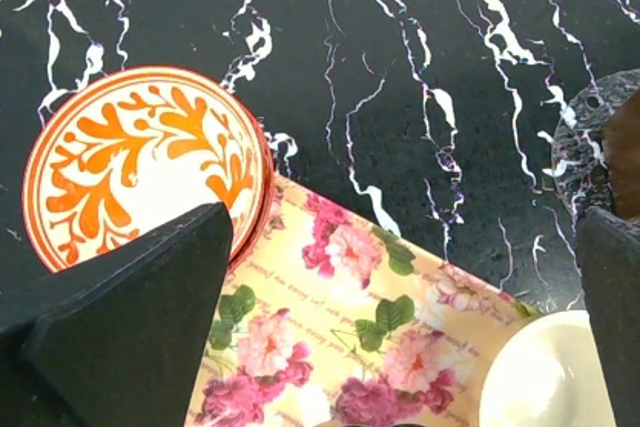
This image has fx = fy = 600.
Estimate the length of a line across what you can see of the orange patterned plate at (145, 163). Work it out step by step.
Real span ≈ 11.7 cm
Opposite edges: (24, 174), (273, 159)
Apparent span = √((273 − 24)² + (174 − 159)²) = 249 px
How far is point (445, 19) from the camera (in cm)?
38.6
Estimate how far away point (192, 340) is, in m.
0.124
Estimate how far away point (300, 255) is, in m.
0.341
